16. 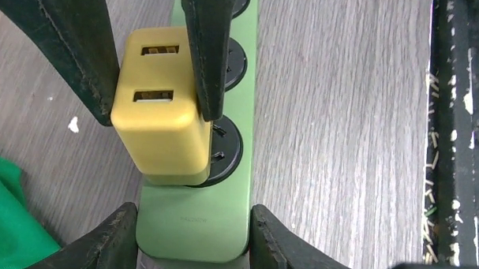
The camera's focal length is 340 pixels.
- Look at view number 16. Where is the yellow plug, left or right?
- Left.
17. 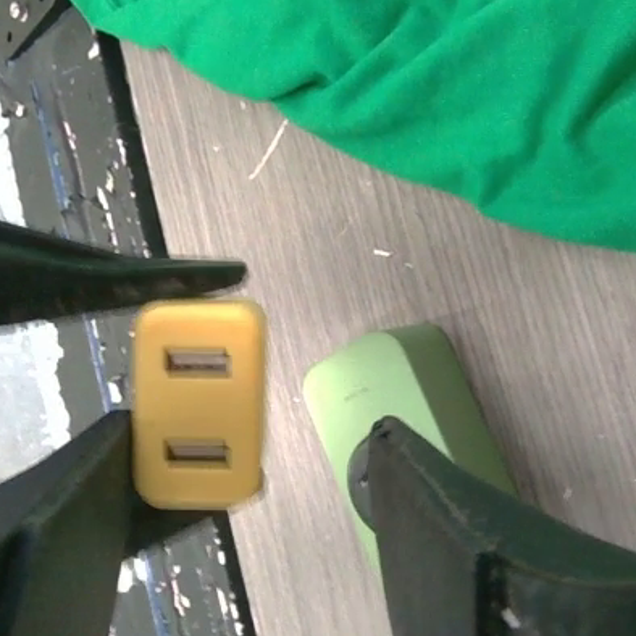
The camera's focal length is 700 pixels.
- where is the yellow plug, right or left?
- Left.
